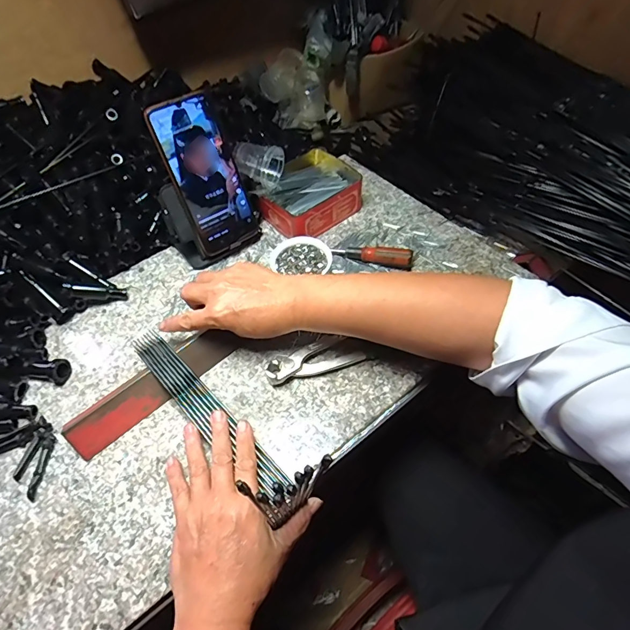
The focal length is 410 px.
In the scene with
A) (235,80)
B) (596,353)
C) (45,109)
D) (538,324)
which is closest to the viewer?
(596,353)

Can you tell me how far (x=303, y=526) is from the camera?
349 millimetres

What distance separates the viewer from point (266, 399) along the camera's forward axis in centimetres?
41.7

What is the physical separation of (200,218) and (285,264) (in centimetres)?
11.4

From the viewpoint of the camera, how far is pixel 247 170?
560mm

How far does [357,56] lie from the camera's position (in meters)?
0.67

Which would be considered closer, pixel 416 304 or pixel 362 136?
pixel 416 304

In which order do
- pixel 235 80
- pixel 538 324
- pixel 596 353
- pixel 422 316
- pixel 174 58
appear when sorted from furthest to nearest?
pixel 174 58, pixel 235 80, pixel 422 316, pixel 538 324, pixel 596 353

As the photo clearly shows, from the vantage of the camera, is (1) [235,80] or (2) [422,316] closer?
(2) [422,316]

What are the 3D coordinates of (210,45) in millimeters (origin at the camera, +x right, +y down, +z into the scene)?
(-199, -507, 802)

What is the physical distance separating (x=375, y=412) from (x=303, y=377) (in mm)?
81

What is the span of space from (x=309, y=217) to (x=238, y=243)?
9.5 cm

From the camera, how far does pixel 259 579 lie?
0.992 feet

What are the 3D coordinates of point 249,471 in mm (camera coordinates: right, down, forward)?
(-57, 135, 347)

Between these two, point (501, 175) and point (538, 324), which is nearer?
point (538, 324)

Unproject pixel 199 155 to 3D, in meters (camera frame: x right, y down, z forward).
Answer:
(-0.131, -0.181, 0.478)

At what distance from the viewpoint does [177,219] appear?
49.3 centimetres

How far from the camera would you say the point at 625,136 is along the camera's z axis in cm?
52.0

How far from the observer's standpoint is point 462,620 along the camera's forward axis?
29.1 cm

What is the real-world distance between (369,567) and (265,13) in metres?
1.13

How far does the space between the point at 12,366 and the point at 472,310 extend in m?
0.46

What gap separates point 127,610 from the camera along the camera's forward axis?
31.2 centimetres

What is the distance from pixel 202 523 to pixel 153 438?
11.4 cm
